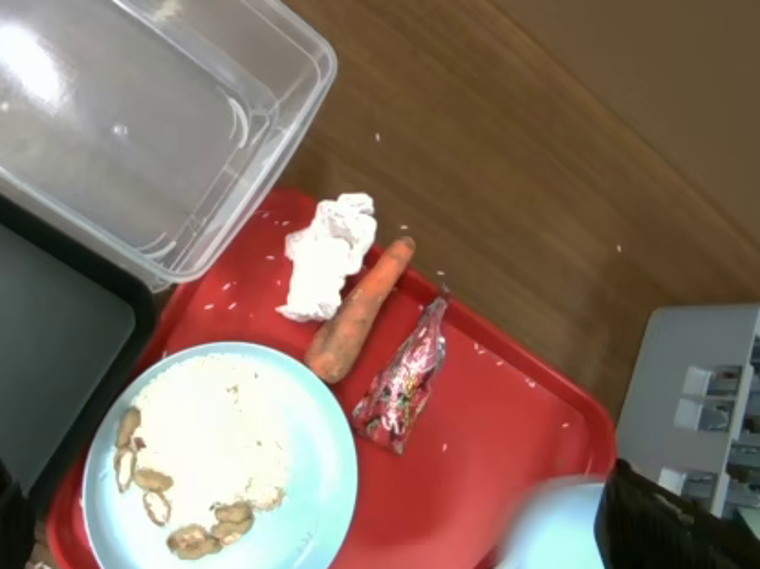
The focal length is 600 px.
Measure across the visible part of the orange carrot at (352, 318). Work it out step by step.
Physical size ≈ 12.0 cm
Edges: (320, 375), (397, 240)
Size in pixels = √((397 − 320)² + (375 − 240)²) = 155 px
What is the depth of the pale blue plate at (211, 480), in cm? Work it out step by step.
Physical size ≈ 18.3 cm
Edges: (85, 480), (356, 480)
Size in pixels = 356 − 85 = 271 px
Distance = focal length × physical size / size in pixels = 600 × 18.3 / 271 = 40.5 cm
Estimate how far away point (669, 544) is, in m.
0.08
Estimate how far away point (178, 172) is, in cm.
43.2
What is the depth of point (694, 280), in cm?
62.6
